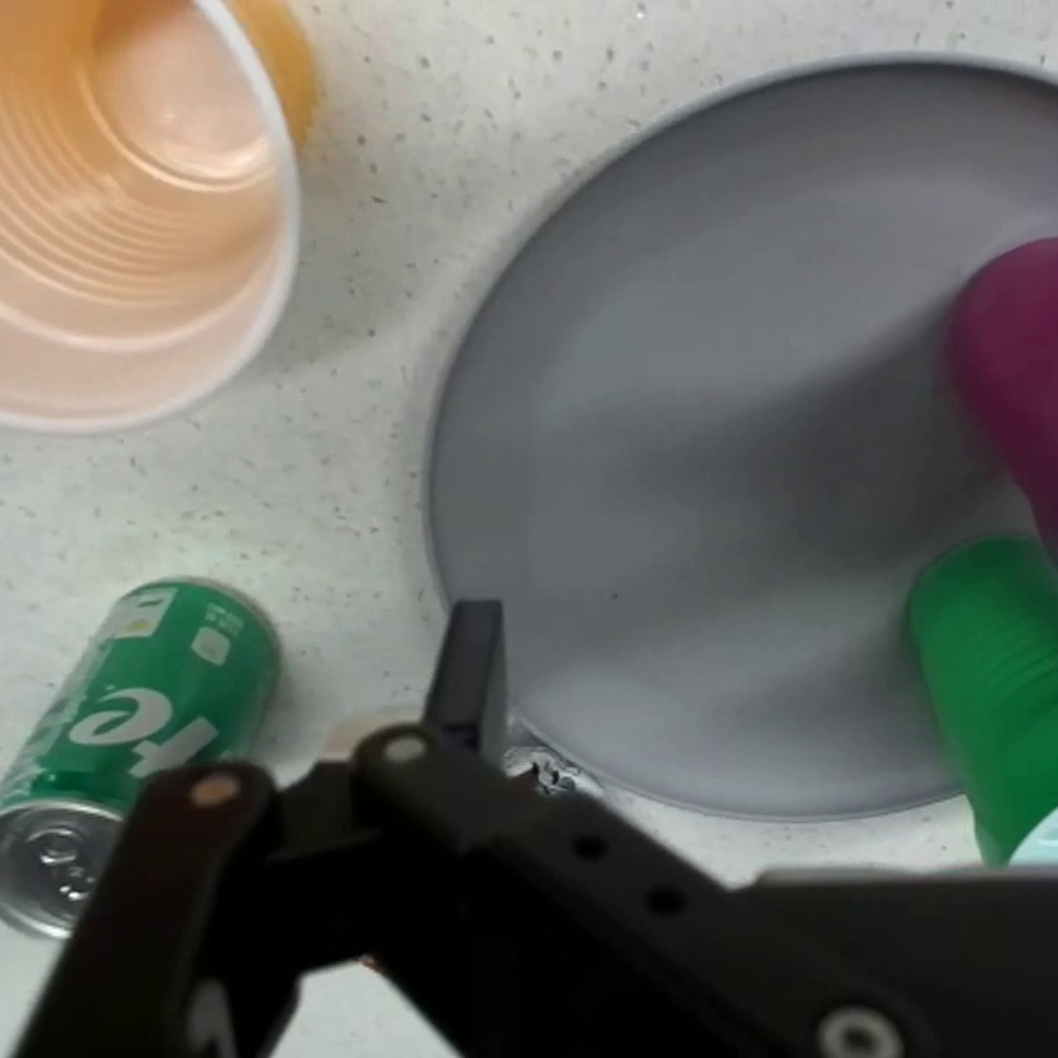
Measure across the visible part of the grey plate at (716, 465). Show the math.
True size ~ 25.7 cm
Edge pixels: (586, 768), (1005, 68)
Size in the image = sqrt((1005 - 586)**2 + (768 - 68)**2) = 816 px
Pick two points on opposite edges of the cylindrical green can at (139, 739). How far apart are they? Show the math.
True size ~ 11.1 cm
Edge pixels: (16, 925), (237, 594)
Size in the image = sqrt((237 - 16)**2 + (925 - 594)**2) = 398 px
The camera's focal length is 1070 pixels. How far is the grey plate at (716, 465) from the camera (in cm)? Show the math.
Depth = focal length * true size / size in the image = 1070 * 25.7 / 816 = 33.7 cm
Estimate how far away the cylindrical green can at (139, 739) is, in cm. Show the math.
Depth = focal length * true size / size in the image = 1070 * 11.1 / 398 = 29.8 cm
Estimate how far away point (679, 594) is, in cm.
36.2
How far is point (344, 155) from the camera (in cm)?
28.8
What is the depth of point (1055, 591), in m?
0.32
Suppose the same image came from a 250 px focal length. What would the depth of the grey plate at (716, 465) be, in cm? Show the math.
Depth = focal length * true size / size in the image = 250 * 25.7 / 816 = 7.9 cm
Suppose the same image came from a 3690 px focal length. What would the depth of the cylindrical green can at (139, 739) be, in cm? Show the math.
Depth = focal length * true size / size in the image = 3690 * 11.1 / 398 = 102.9 cm
